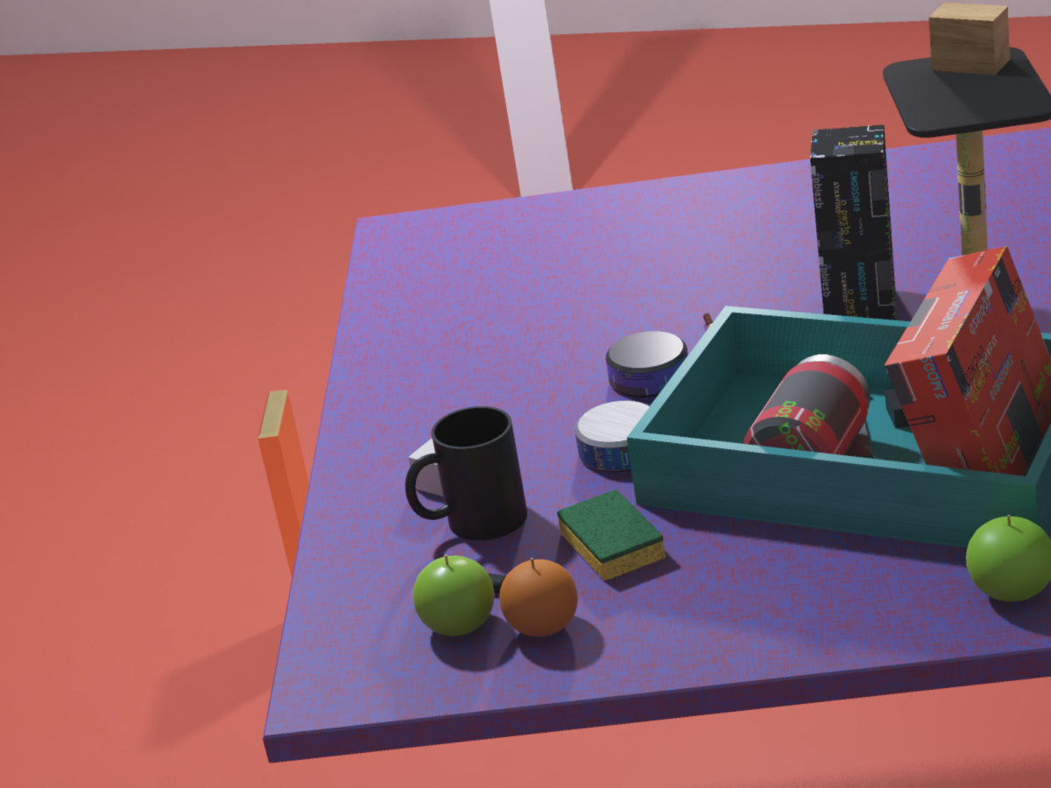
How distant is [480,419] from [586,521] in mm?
149

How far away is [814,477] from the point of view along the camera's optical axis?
1.90 m

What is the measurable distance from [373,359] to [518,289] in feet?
0.67

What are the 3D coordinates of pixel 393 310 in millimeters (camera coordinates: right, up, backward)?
(-151, 96, -2435)

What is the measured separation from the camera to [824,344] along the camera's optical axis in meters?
2.12

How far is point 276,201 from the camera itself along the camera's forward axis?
4.99 m

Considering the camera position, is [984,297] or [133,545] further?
[133,545]

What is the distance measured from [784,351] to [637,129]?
2959 millimetres

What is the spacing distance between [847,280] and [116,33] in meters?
4.24

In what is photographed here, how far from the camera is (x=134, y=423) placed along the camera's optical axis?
414.1 cm

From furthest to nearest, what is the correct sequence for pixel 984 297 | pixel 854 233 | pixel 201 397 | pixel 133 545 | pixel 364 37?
pixel 364 37
pixel 201 397
pixel 133 545
pixel 854 233
pixel 984 297

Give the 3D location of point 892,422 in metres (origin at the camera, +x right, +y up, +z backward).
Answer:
(0.356, -0.028, -2.059)

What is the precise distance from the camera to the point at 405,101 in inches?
213.78

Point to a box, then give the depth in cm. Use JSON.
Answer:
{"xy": [853, 221], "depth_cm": 218.7}

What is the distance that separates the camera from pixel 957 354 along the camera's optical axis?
71.77 inches

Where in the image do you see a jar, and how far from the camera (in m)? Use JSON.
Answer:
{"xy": [814, 408], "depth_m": 1.933}

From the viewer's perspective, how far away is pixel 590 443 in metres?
2.05

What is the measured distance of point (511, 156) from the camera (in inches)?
197.51

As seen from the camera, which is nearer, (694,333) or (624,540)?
(624,540)
